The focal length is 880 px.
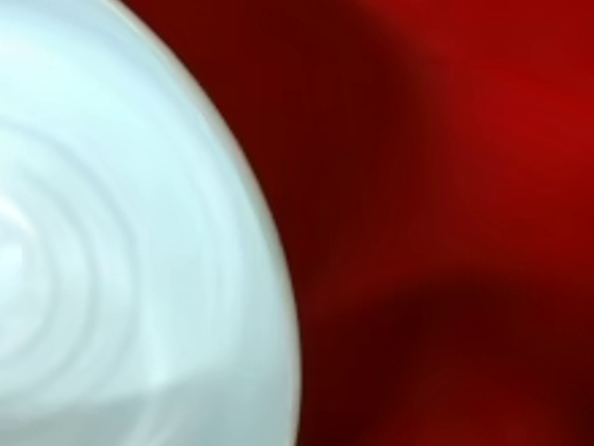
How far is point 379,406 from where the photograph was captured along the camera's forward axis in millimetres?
164

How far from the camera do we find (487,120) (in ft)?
0.50

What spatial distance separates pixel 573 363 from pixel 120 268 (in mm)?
84

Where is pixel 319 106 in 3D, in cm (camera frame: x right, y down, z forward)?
(0.4, -2.0, 15.4)

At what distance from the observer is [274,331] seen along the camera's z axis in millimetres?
113

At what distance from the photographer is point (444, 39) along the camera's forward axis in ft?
0.49

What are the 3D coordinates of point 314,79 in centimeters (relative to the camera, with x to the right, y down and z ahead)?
(0.3, -2.5, 15.3)

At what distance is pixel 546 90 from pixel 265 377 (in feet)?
0.24

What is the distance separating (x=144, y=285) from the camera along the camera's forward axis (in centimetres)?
16.0

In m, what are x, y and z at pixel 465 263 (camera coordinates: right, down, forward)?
(0.031, 0.007, 0.157)

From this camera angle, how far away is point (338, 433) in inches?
6.51

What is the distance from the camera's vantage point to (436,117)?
153 mm

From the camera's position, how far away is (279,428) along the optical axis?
116 mm

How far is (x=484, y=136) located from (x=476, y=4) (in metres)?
0.02

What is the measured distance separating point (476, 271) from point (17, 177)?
0.08 m

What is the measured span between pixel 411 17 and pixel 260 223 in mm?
59

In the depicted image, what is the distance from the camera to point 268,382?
117mm

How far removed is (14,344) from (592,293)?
10.3 centimetres
